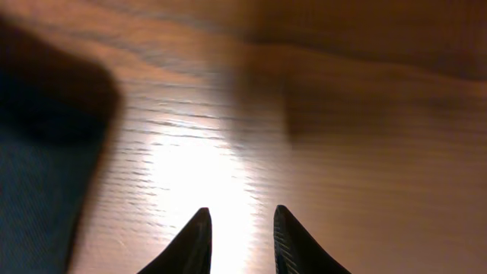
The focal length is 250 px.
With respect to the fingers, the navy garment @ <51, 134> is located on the left.
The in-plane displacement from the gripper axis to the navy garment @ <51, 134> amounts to 9.5 cm to the left and 2.1 cm up.
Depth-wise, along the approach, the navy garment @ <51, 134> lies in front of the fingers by 3.8 cm.
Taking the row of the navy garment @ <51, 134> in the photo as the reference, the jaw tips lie below it.
